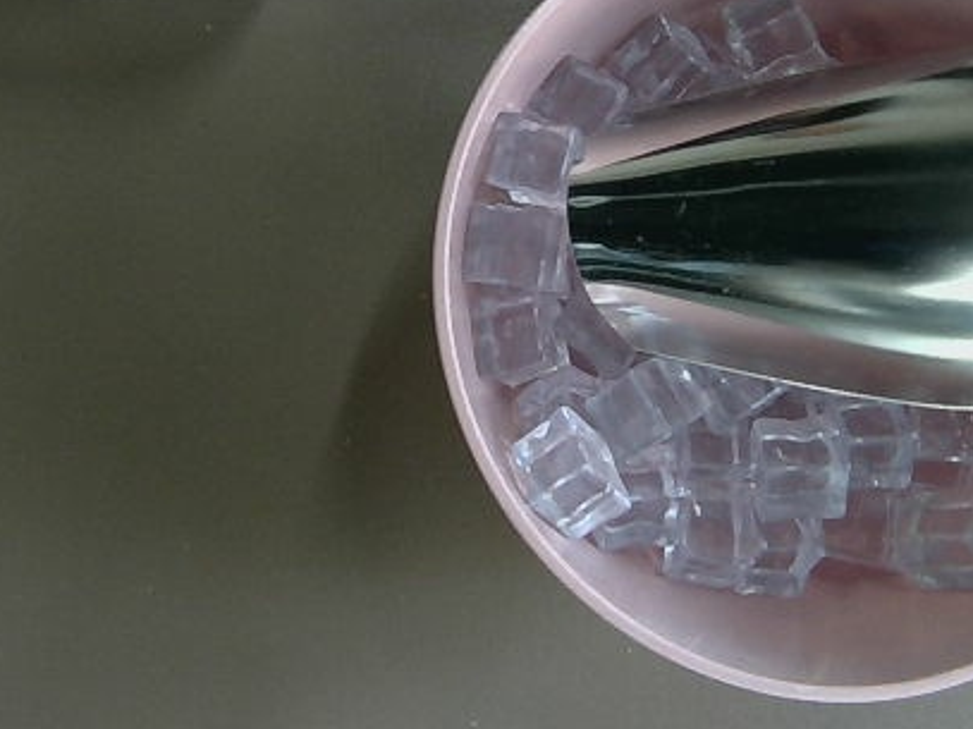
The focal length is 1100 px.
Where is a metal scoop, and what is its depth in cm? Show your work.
Location: (945, 228)
Edges: (912, 60), (945, 405)
Apparent size = √((945 − 912)² + (405 − 60)²) = 347 px
Real size ≈ 8.8 cm
Distance from the camera = focal length × real size ÷ apparent size = 1100 × 8.8 ÷ 347 = 27.9 cm
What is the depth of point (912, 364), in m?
0.27
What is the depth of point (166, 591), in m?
0.33
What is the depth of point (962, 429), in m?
0.30
